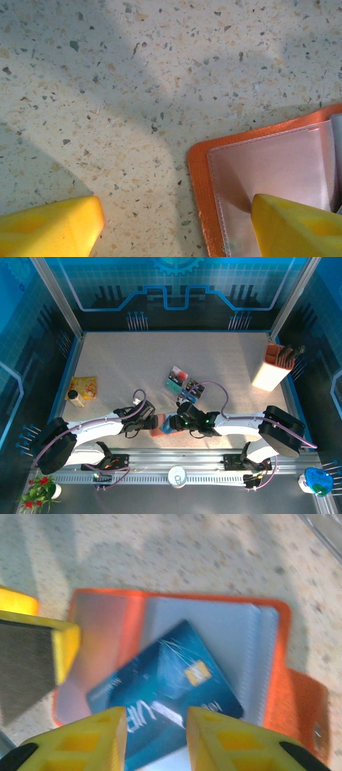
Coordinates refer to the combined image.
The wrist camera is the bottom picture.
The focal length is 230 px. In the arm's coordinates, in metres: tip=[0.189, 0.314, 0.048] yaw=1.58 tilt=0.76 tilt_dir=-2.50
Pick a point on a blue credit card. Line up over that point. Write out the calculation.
Blue credit card: at (164, 690)
Where the gripper would land: (189, 705)
Gap right in the image ≈ -0.014 m
Gap up in the image ≈ 0.007 m
Image right, in the arm's axes = (cos(yaw), sin(yaw)) = (cos(1.58), sin(1.58)) = (-0.009, 1.000)
Image up, in the arm's axes = (-sin(yaw), cos(yaw)) = (-1.000, -0.009)
Move = gap right × image right + gap up × image up = -0.014 × (-0.009, 1.000) + 0.007 × (-1.000, -0.009) = (-0.007, -0.014) m
New position = tip + move = (0.189, 0.314) + (-0.007, -0.014) = (0.182, 0.300) m
Distance to move = √((-0.007)² + (-0.014)²) = 0.016 m
Already lined up (within 0.02 m)? 0.016 < 0.02, so yes
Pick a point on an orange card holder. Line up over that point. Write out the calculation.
Orange card holder: at (285, 684)
Where the gripper would land: (189, 705)
Gap right in the image ≈ 0.046 m
Gap up in the image ≈ 0.012 m
Image right, in the arm's axes = (cos(yaw), sin(yaw)) = (cos(1.58), sin(1.58)) = (-0.009, 1.000)
Image up, in the arm's axes = (-sin(yaw), cos(yaw)) = (-1.000, -0.009)
Move = gap right × image right + gap up × image up = 0.046 × (-0.009, 1.000) + 0.012 × (-1.000, -0.009) = (-0.012, 0.046) m
New position = tip + move = (0.189, 0.314) + (-0.012, 0.046) = (0.177, 0.360) m
Distance to move = √((-0.012)² + 0.046²) = 0.048 m
Already lined up (within 0.02 m)? 0.048 ≥ 0.02, so no
